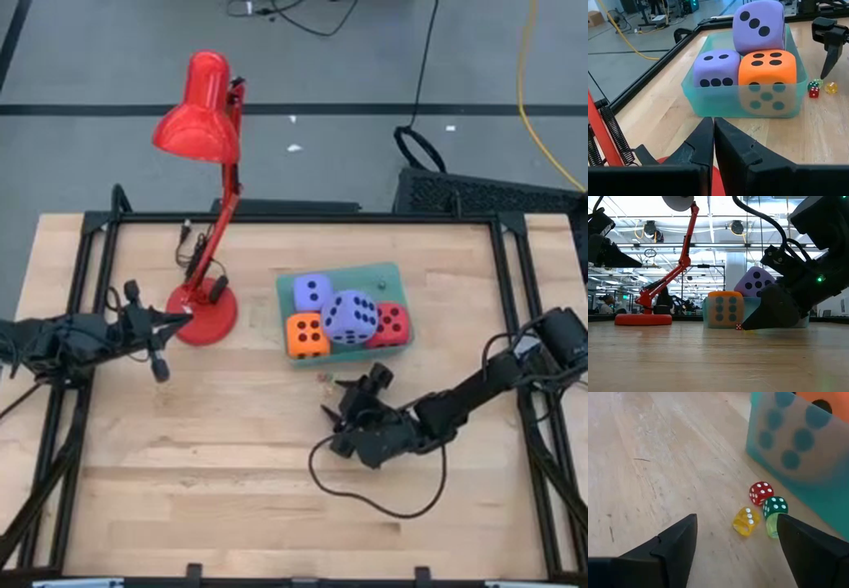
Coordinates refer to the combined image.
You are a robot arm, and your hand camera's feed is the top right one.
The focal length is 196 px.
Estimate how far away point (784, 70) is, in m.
0.263
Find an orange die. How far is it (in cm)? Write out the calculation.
Location: (768, 69)
Opposite edges: (739, 68), (796, 65)
Size in pixels = √((796 - 739)² + (68 - 65)²) = 57 px
Physical size ≈ 7.8 cm
Distance = focal length × physical size / size in pixels = 196 × 7.8 / 57 = 26.8 cm
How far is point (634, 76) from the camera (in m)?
2.526
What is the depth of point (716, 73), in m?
0.313
